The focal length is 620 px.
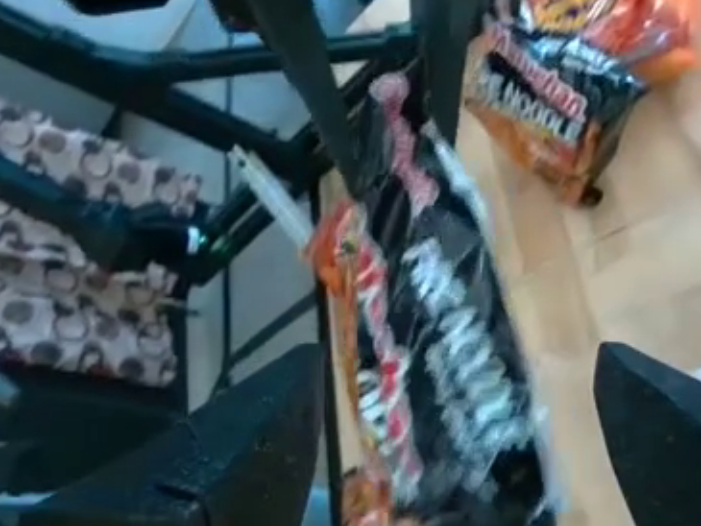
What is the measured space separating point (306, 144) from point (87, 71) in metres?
0.231

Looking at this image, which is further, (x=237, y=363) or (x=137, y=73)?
(x=237, y=363)

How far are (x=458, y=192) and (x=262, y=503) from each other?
92 millimetres

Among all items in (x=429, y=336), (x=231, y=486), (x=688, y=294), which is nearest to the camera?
(x=231, y=486)

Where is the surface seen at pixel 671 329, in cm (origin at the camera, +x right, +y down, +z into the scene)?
(19.2, 4.0, 35.4)

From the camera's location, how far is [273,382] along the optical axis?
0.295ft

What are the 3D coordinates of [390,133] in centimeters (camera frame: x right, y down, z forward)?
(1.1, -3.4, 16.6)

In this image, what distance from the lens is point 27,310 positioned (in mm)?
2506

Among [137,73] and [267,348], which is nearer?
[137,73]

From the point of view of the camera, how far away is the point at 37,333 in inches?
97.60

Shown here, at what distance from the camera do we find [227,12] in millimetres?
191

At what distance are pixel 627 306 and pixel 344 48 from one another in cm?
38.1

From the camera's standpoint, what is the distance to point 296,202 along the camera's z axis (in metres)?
0.712

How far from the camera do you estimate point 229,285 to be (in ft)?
9.830

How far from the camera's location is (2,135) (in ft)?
9.117

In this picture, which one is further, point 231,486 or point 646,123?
point 646,123

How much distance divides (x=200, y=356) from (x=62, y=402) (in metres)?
0.678

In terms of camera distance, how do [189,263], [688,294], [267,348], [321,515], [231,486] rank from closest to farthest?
1. [231,486]
2. [688,294]
3. [321,515]
4. [189,263]
5. [267,348]

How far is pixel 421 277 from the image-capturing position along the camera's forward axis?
14.0 cm

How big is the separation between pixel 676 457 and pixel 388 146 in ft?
0.357

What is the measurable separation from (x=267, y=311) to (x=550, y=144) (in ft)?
7.469

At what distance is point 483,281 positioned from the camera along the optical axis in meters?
0.132

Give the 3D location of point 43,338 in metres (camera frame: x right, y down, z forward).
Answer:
(-1.154, 0.290, 2.483)
